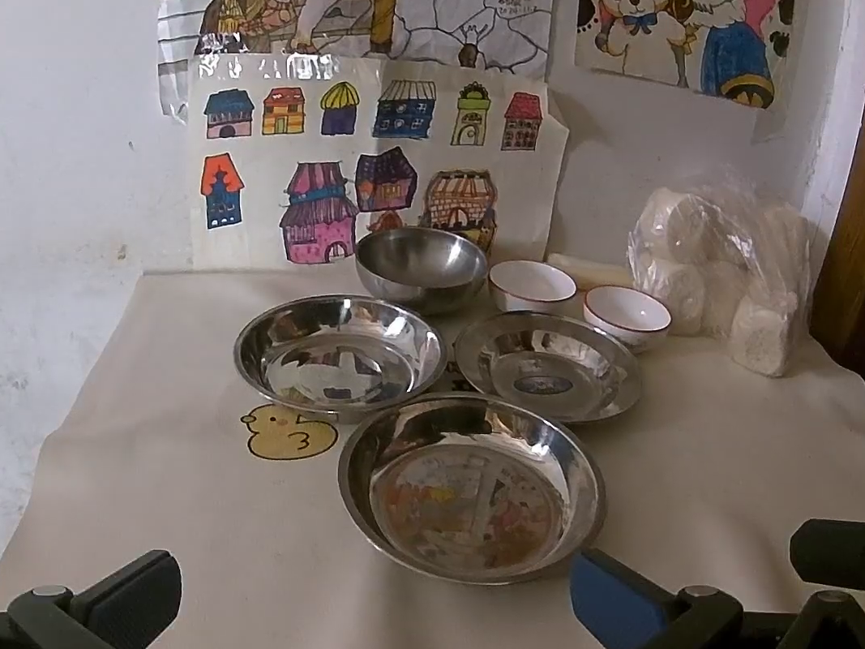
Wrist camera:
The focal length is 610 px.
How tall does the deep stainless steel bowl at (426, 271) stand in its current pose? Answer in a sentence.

The deep stainless steel bowl at (426, 271) rises 49 mm from the table.

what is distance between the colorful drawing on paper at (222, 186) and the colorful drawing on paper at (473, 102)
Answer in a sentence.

The segment joining the colorful drawing on paper at (222, 186) and the colorful drawing on paper at (473, 102) has a length of 268 mm.

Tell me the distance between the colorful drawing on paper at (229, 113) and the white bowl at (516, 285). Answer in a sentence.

The real-world distance between the colorful drawing on paper at (229, 113) and the white bowl at (516, 285) is approximately 333 mm.

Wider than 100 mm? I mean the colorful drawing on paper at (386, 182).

nope

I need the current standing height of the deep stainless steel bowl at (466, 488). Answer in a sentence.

In this pose, the height of the deep stainless steel bowl at (466, 488) is 24 mm.

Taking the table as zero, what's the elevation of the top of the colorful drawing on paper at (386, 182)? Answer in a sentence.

The top of the colorful drawing on paper at (386, 182) is 127 mm above the table.

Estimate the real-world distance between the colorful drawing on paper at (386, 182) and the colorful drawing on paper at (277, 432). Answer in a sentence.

From the colorful drawing on paper at (386, 182) to the colorful drawing on paper at (277, 432) it is 299 mm.

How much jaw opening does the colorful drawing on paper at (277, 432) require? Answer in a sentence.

The colorful drawing on paper at (277, 432) is approximately 65 mm in width.

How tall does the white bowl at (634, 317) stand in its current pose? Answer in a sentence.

The white bowl at (634, 317) rises 35 mm from the table.

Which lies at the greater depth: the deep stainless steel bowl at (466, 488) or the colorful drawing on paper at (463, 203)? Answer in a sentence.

Between the deep stainless steel bowl at (466, 488) and the colorful drawing on paper at (463, 203), the more distant from the lens is the colorful drawing on paper.

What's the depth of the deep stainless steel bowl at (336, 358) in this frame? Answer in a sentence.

From the look of it, the deep stainless steel bowl at (336, 358) is 519 mm from the camera.

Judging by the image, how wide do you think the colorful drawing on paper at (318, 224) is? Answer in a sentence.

The width across the colorful drawing on paper at (318, 224) works out to 75 mm.

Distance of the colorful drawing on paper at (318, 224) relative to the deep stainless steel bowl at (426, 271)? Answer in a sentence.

The deep stainless steel bowl at (426, 271) and the colorful drawing on paper at (318, 224) sit about 127 mm from each other.

